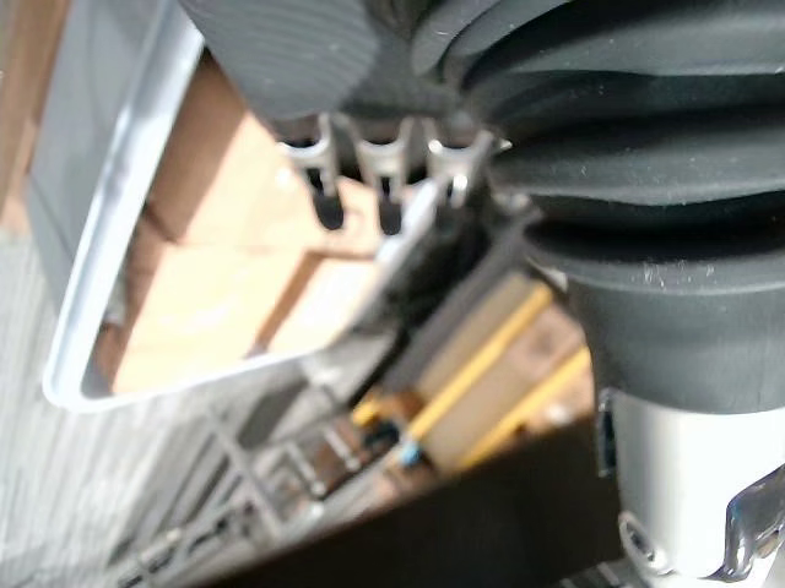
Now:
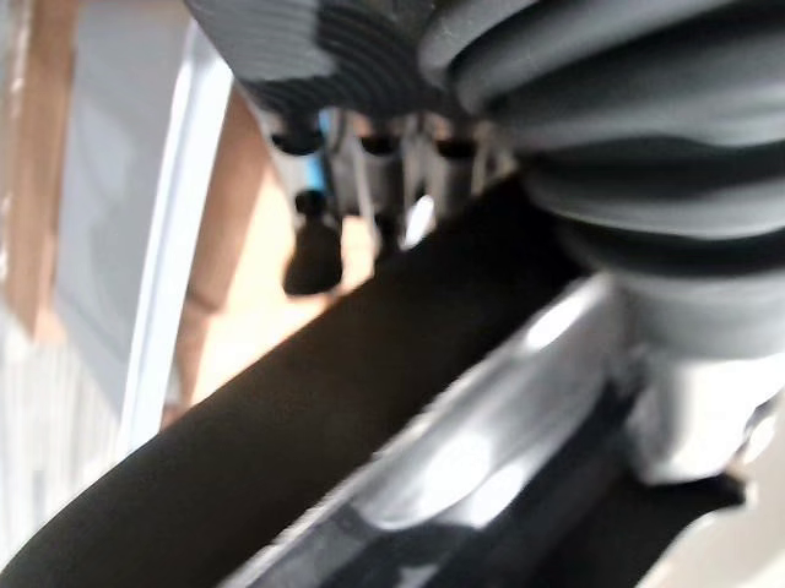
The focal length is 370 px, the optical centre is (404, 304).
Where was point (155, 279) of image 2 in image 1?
[108, 190]
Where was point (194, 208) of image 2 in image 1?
[161, 122]
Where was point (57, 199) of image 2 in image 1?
[43, 83]
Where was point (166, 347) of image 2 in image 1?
[111, 265]
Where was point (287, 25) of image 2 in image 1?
moved
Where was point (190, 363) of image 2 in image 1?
[138, 289]
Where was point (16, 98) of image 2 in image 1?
out of view
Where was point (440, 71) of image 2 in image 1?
on the gripper
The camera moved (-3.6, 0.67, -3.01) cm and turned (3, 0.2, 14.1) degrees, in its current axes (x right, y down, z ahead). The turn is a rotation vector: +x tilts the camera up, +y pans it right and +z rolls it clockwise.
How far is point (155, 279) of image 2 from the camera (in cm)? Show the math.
In image 1: (108, 190)
Lens distortion: small
Without the rotation = (108, 190) rotated by (-3, -0.2, -14.1) degrees = (92, 285)
Disparity in x = 92 − 155 = -63 px
Pixels from centre = 92 − 404 = -312 px
Depth = (focal length × move right − pixels from centre × move ahead) / disparity = (370 × (-3.6) − (-312) × (-3.01)) / (-63) = (-1332 − 939.12) / (-63) = -2271.12 / (-63) = 36.0 cm
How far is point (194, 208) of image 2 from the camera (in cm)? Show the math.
In image 1: (161, 122)
Lens distortion: small
Without the rotation = (161, 122) rotated by (-3, -0.2, -14.1) degrees = (130, 208)
Disparity in x = 130 − 194 = -64 px
Pixels from centre = 130 − 404 = -274 px
Depth = (focal length × move right − pixels from centre × move ahead) / disparity = (370 × (-3.6) − (-274) × (-3.01)) / (-64) = (-1332 − 824.74) / (-64) = -2156.74 / (-64) = 33.7 cm
